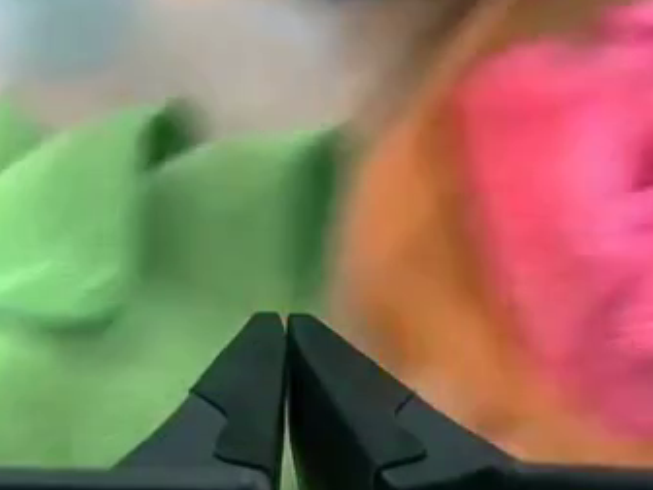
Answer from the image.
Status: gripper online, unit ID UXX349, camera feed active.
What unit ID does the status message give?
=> UXX349
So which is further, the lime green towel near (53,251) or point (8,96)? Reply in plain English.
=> Point (8,96) is the more distant one.
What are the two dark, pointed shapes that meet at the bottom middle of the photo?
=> They are the fingers of the gripper.
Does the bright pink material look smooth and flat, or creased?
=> It looks creased, with soft folds and darker shaded patches.
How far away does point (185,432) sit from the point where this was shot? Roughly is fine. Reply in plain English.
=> 64 millimetres or so.
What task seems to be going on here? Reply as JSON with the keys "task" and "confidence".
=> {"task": "handling or picking up pieces of cloth", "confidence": "medium"}
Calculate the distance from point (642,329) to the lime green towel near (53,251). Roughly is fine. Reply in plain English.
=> Looks like 212 millimetres.
